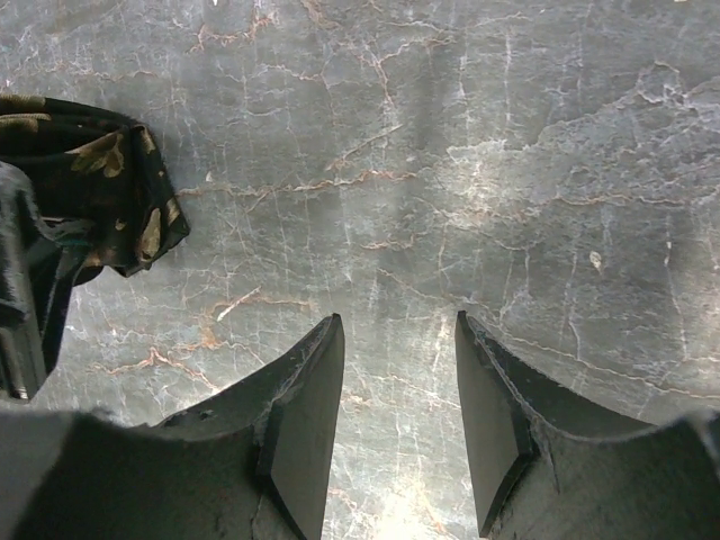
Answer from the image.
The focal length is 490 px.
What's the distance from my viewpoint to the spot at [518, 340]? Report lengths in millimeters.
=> 161 millimeters
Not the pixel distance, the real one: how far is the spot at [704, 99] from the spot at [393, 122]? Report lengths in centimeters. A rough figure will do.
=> 10 centimeters
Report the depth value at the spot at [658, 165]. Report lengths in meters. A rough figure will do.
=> 0.13 meters
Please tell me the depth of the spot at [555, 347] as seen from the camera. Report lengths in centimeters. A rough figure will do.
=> 15 centimeters
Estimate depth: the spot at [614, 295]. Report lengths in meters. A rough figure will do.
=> 0.14 meters
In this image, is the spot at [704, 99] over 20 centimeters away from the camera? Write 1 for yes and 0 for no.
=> 0
